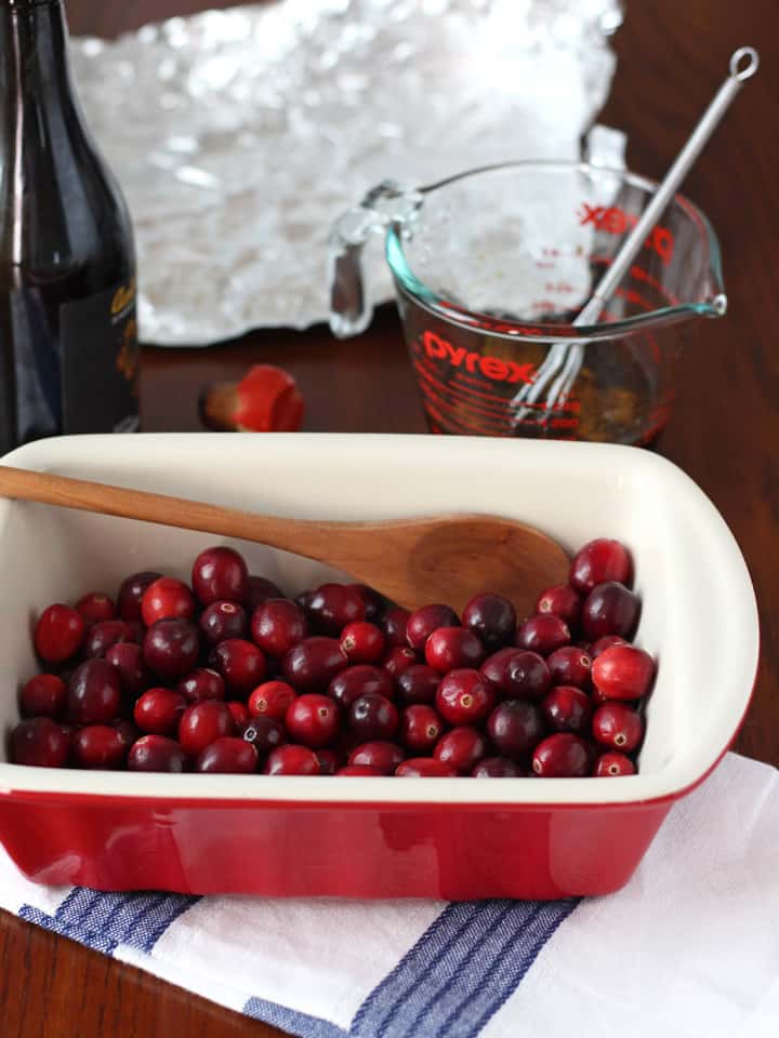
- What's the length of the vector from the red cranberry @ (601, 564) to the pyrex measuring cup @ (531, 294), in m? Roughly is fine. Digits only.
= 0.21
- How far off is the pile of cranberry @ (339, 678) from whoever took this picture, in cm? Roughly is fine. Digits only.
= 67
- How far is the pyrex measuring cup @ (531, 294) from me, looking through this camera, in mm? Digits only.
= 870
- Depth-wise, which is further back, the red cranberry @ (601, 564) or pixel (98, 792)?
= red cranberry @ (601, 564)
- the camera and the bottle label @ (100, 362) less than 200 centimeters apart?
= yep
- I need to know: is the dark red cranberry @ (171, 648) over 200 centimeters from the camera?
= nope
